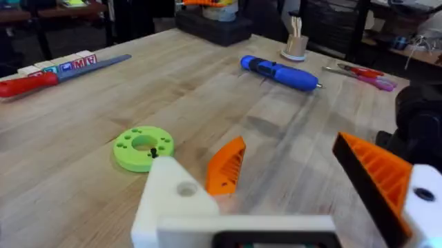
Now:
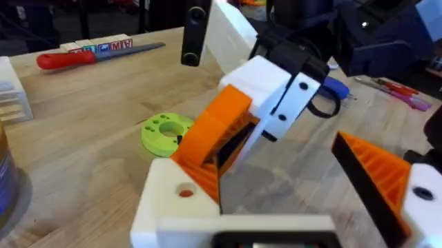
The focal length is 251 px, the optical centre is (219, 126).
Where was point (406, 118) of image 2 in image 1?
[374, 100]
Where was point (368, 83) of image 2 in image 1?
[336, 71]
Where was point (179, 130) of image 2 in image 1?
[153, 143]
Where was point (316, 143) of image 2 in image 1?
[292, 136]
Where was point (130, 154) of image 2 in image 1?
[104, 175]
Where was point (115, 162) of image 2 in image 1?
[89, 186]
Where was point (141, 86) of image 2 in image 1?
[110, 102]
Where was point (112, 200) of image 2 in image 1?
[88, 226]
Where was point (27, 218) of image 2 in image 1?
out of view
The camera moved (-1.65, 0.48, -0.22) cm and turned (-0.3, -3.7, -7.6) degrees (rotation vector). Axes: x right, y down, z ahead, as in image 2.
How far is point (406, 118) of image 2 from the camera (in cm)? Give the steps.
Match in image 1: (374, 100)
Lens distortion: small
Corrected for the turn = (374, 100) rotated by (0.3, 3.7, 7.6) degrees = (400, 120)
Shift in x = 400 - 406 = -6 px, too small to triangulate
Depth by eye ~ 61.0 cm
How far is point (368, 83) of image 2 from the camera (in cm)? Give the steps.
Match in image 1: (336, 71)
Lens distortion: small
Corrected for the turn = (336, 71) rotated by (0.3, 3.7, 7.6) degrees = (363, 85)
Shift in x = 363 - 368 = -5 px, too small to triangulate
Depth by eye ~ 73.4 cm
